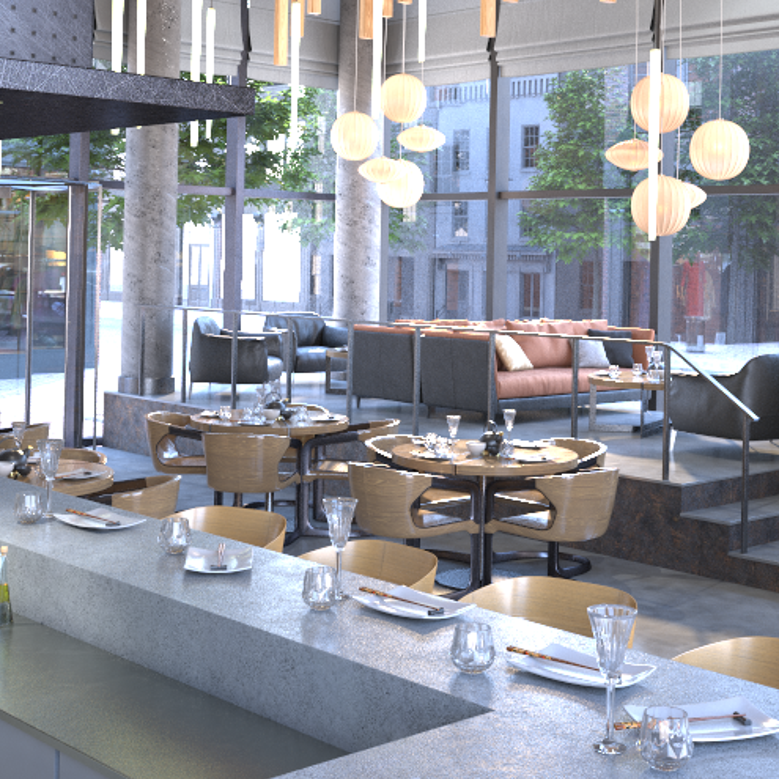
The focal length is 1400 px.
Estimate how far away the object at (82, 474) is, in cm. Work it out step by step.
Endpoints: (55, 475), (109, 472)
Physical span ≈ 27.3 cm
Span in pixels = √((109 − 55)² + (475 − 472)²) = 54 px
Depth = focal length × physical span ÷ span in pixels = 1400 × 27.3 ÷ 54 = 707.8 cm
